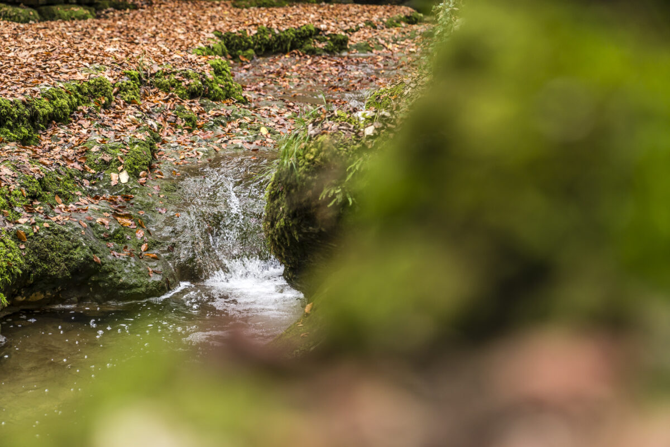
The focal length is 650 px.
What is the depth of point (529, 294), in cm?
94.4
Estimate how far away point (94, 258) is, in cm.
280.3
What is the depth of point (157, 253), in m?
3.021
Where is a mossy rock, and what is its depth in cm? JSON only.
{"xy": [80, 271], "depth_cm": 276.9}
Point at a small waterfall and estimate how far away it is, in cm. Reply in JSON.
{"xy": [231, 250], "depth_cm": 325.9}
